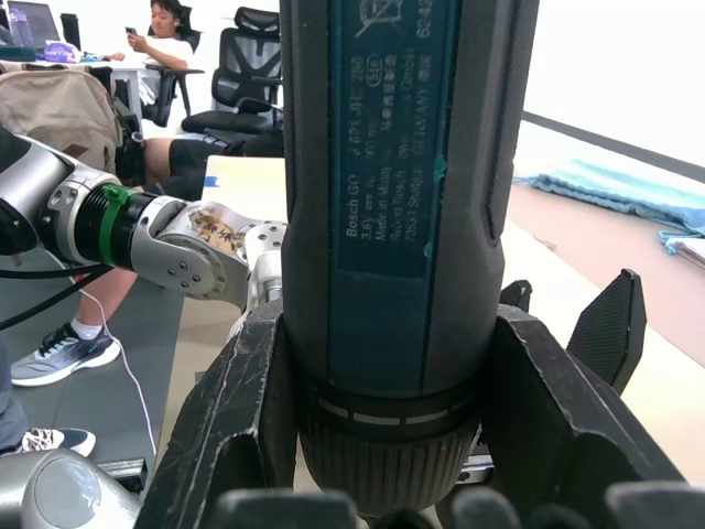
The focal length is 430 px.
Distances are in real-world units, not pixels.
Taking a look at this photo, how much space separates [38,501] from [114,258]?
183 mm

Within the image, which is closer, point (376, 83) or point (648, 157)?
point (376, 83)

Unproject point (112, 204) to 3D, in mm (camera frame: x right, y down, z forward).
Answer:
(-158, -38, 280)

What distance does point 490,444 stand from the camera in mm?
79

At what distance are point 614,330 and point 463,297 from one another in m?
0.11

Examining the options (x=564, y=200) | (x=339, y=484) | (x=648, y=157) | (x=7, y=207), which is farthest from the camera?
(x=648, y=157)

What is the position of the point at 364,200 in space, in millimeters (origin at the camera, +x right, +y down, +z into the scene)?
(1, -9, 61)

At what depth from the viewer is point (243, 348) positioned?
0.227 ft

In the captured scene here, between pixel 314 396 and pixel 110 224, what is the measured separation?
0.26 metres

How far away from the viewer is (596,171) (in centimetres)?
78.2

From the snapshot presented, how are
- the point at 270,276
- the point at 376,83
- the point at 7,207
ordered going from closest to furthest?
the point at 376,83
the point at 270,276
the point at 7,207

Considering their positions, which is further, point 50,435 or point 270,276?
point 50,435

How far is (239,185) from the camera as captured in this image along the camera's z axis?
0.58 m

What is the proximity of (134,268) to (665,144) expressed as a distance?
3.398 feet

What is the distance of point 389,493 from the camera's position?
0.265 feet

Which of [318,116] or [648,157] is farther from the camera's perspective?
[648,157]

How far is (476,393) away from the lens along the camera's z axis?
77 mm

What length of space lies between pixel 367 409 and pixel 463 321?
0.071ft

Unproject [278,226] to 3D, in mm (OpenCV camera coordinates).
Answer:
(-54, -25, 302)

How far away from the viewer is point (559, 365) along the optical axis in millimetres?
65

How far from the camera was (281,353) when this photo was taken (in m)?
0.07

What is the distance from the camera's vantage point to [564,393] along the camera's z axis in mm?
60
